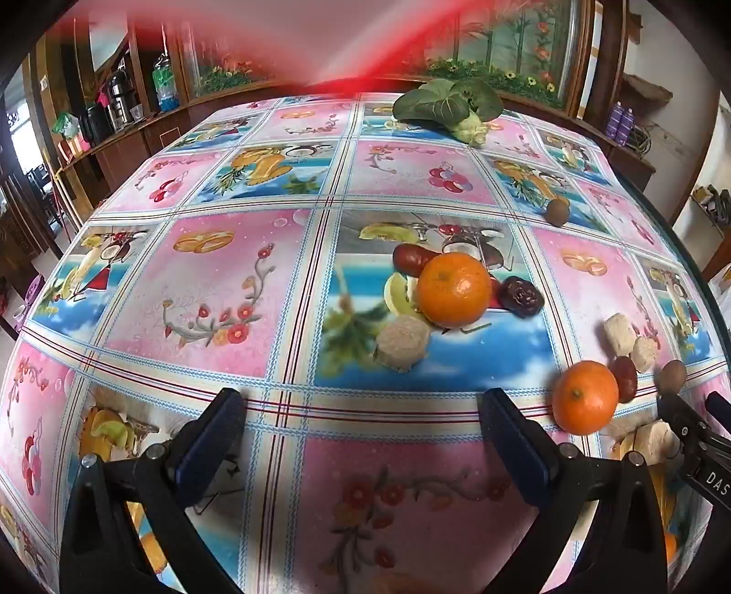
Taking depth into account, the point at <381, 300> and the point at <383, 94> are 41.1 centimetres apart.
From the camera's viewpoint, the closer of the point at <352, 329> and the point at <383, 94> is the point at <352, 329>.
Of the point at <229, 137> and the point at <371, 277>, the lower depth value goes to the point at <371, 277>.
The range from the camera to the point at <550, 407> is 10.4 centimetres.
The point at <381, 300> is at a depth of 14.0 centimetres.
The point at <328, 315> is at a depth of 13.4 centimetres.
